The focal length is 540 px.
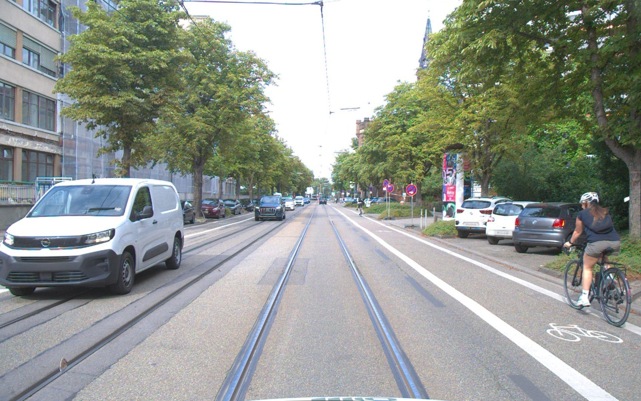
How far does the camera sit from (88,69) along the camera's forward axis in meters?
21.7

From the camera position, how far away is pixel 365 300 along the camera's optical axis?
26.5 feet

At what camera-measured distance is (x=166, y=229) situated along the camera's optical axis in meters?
10.4

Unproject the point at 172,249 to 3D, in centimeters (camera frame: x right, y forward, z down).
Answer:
(-306, 1076, 99)

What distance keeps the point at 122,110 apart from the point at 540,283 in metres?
17.4

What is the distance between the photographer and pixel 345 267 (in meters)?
11.8

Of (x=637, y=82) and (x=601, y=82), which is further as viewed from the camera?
(x=601, y=82)

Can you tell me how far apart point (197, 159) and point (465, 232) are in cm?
2135

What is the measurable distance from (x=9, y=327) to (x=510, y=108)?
21633mm

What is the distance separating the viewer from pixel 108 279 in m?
8.46

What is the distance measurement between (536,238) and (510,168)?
18.7m

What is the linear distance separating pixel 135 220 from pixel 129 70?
560 inches

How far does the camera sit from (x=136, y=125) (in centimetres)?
2338

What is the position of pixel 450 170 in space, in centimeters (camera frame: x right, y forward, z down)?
(679, 2933, -139)

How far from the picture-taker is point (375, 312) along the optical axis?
730 cm

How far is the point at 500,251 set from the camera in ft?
53.3

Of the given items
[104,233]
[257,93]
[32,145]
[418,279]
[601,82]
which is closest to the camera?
[104,233]

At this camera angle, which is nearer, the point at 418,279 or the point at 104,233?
the point at 104,233

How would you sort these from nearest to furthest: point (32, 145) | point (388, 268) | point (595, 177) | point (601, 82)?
point (388, 268), point (601, 82), point (595, 177), point (32, 145)

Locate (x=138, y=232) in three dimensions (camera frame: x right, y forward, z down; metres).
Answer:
(-3.10, 8.92, 0.56)

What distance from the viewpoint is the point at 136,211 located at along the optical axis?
10012 mm

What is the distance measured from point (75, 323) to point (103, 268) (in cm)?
195

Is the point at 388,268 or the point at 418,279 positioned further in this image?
the point at 388,268
